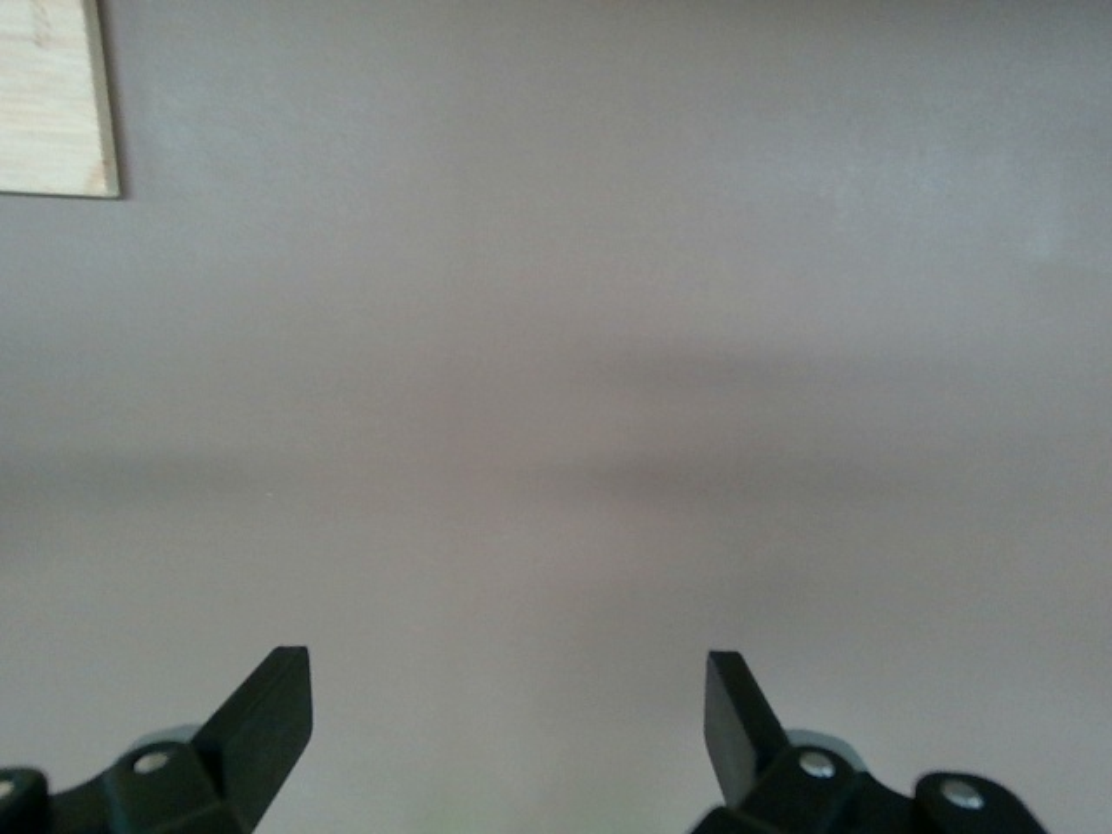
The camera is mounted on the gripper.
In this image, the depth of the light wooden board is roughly 0.447 m.
